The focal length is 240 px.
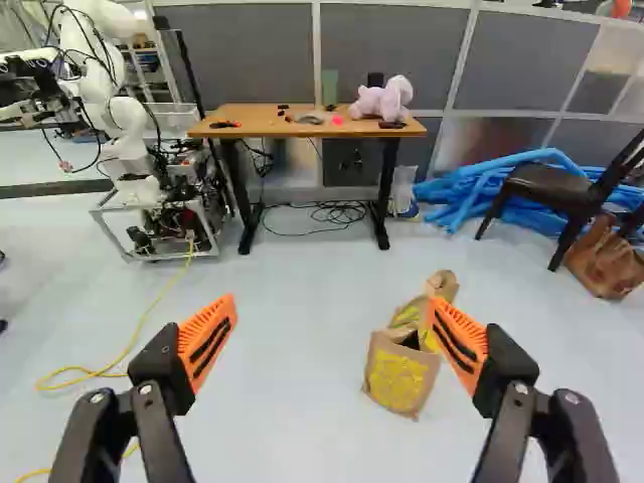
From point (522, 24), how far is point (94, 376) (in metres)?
2.692

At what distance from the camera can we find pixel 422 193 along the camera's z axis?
184.6 cm

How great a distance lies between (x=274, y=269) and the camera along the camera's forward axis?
4.554 ft

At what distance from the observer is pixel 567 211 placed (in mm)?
1231

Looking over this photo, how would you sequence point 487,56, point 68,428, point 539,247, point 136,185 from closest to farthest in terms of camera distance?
point 68,428 < point 136,185 < point 487,56 < point 539,247

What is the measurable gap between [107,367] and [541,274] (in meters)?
2.200

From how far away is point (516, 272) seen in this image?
1.375 m

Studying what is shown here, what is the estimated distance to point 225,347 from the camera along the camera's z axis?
3.407ft

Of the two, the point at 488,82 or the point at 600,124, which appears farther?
the point at 600,124

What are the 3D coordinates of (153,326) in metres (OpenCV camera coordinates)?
(-0.833, 0.350, 1.114)

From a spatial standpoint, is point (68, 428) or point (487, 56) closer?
point (68, 428)

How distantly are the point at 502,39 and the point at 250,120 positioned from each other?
1483 mm

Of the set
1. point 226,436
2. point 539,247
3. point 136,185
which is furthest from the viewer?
point 539,247

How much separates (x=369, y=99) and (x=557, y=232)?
159.3cm

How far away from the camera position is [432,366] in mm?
697

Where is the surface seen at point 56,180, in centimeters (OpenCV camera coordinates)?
(-272.6, -70.8, 229.2)

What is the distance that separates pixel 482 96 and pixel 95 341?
2.493 metres

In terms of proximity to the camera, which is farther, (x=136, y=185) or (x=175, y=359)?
(x=136, y=185)

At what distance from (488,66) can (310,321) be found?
178.8 cm

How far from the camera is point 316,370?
38.06 inches

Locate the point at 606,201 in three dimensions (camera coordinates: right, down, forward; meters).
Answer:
(1.382, -0.252, 1.165)

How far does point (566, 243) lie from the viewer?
1287 millimetres

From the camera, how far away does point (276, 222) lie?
1.742 m
